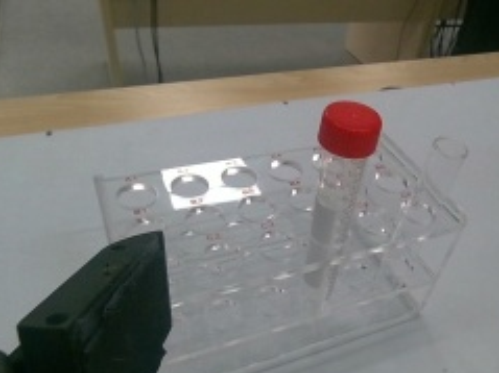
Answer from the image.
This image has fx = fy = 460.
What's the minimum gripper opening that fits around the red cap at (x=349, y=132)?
2.0 centimeters

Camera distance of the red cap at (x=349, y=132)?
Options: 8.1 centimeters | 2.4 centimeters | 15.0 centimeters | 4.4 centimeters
15.0 centimeters

